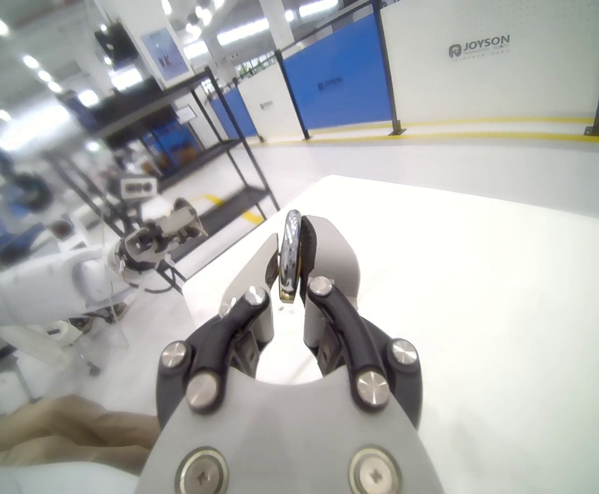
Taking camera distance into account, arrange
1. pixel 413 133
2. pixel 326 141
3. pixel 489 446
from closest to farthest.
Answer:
pixel 489 446
pixel 413 133
pixel 326 141

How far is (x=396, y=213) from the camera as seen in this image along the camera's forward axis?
494 millimetres

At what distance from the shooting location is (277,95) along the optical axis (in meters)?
3.23

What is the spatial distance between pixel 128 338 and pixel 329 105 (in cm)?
306.8

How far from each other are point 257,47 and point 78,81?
3.28 m

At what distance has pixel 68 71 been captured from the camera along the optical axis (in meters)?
3.50

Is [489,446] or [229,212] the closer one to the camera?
[489,446]

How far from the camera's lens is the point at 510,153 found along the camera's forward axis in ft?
4.53

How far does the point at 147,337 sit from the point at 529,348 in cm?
182.5

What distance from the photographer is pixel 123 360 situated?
1.36 metres

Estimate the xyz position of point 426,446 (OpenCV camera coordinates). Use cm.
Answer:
(13.4, 21.5, 21.5)

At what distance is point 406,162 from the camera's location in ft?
6.00

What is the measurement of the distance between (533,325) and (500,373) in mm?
77

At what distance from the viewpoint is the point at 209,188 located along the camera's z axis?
3.22 meters

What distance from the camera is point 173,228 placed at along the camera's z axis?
0.30 meters

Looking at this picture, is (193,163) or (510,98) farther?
(510,98)

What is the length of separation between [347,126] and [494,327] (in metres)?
2.95

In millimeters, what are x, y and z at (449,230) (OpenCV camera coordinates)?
(283, -12, 405)

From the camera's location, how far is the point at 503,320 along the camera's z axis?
10.58 inches

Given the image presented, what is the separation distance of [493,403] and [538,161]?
5.622ft

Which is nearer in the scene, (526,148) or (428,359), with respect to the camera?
(428,359)

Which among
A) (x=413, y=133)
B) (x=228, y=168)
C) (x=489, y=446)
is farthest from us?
(x=228, y=168)

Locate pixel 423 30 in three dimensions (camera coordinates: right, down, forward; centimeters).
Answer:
(99.0, -159.6, 162.1)
